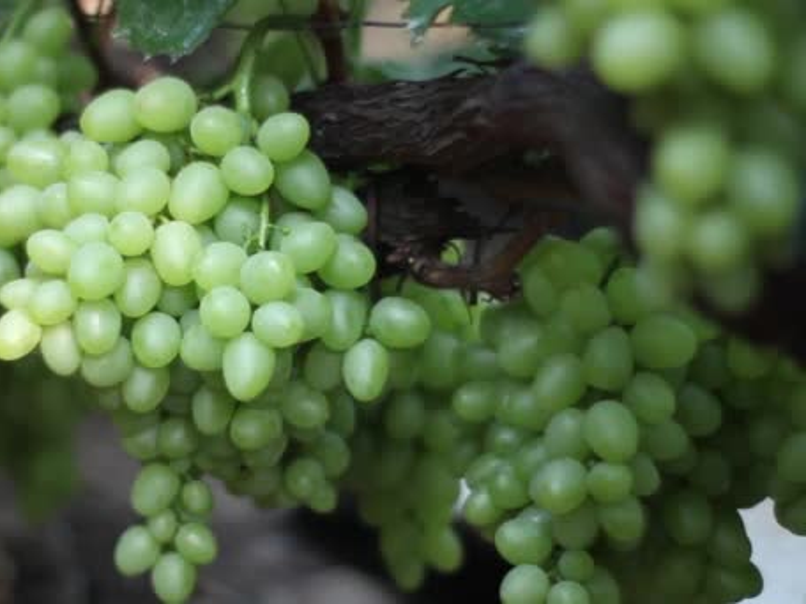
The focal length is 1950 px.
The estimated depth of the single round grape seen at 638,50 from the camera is 42.0 cm.
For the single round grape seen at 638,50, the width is 2.0 cm.
